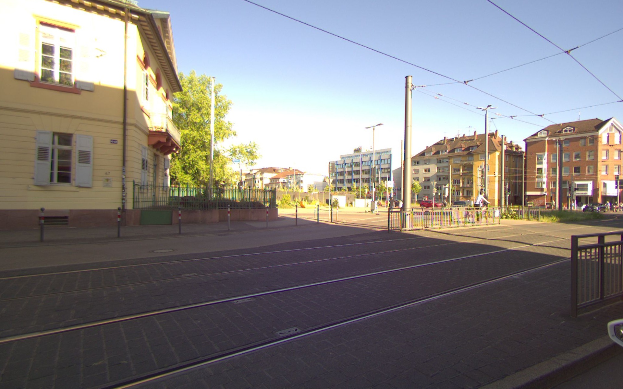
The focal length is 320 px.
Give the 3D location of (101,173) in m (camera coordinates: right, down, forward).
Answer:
(-8.90, -0.93, 13.35)

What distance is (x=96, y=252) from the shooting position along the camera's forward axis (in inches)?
311

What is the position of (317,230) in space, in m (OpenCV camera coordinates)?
(0.16, 1.35, 13.35)

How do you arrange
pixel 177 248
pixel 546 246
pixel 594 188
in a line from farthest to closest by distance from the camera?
pixel 594 188 → pixel 546 246 → pixel 177 248

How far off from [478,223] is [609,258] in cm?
1271

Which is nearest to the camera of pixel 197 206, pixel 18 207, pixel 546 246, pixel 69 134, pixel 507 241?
pixel 546 246

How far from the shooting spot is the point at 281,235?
448 inches

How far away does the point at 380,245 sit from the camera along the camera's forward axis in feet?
29.5

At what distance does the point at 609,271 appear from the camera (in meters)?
4.41

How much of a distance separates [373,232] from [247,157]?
51.3 metres

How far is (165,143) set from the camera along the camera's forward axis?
1929 centimetres

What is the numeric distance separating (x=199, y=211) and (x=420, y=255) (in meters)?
11.4

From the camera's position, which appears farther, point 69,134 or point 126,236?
point 69,134

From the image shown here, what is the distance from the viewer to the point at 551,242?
993 cm

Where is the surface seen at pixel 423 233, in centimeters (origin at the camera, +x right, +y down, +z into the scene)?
(414, 132, 1210)

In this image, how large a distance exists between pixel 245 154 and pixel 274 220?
46158 mm

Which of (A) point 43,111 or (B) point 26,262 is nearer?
(B) point 26,262

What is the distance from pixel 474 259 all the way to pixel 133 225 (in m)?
12.7

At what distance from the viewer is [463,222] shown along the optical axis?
16.6 metres

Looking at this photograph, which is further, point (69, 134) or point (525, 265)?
point (69, 134)

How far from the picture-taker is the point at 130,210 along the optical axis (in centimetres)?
1392

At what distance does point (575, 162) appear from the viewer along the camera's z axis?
74397 millimetres

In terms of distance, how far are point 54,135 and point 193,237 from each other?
29.9ft
